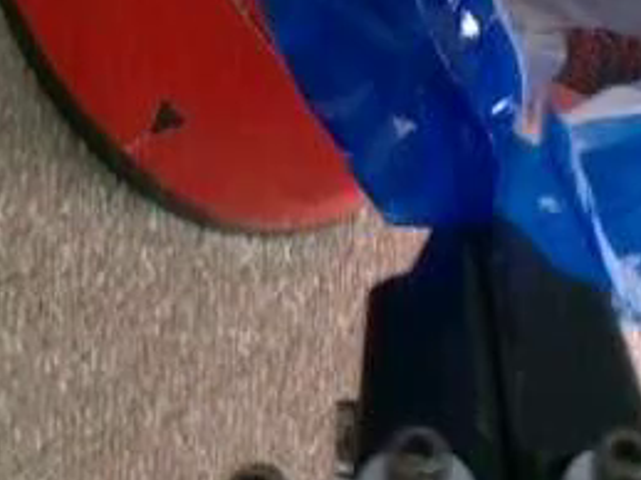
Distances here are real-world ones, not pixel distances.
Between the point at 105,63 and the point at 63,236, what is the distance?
1.98 inches

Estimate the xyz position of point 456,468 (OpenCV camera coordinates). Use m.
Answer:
(0.016, 0.020, 0.093)

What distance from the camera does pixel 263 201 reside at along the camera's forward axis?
26.3 centimetres

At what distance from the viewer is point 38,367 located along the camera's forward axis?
24.8 cm

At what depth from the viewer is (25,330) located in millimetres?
249

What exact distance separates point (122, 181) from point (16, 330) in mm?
49

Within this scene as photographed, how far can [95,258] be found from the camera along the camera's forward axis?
0.263 meters

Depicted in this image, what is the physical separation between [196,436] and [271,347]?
3.6 centimetres

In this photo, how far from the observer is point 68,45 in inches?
9.32

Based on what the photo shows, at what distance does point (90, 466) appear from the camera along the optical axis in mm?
251

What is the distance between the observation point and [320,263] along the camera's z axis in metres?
0.307

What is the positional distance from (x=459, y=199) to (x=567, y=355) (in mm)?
27

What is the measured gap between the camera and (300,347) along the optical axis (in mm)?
296

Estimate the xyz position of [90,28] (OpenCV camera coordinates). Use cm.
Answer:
(-6.1, -4.3, 22.6)

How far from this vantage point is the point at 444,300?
0.118 m

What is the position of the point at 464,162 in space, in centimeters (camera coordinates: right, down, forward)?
(2.2, -0.9, 12.1)
